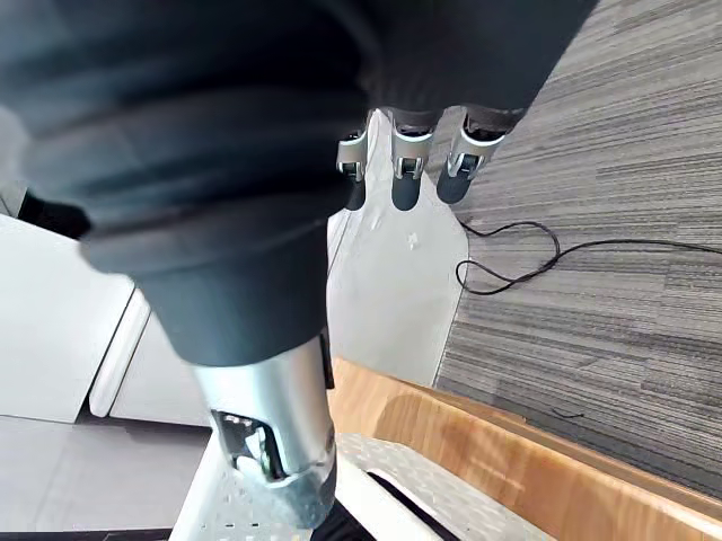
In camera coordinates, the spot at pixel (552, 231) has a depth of 74.8 centimetres.
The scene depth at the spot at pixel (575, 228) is 71.2 centimetres.
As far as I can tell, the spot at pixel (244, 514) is 18.8 centimetres from the camera.
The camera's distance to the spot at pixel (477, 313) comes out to 81.0 centimetres.
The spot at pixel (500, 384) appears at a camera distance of 71.3 centimetres.
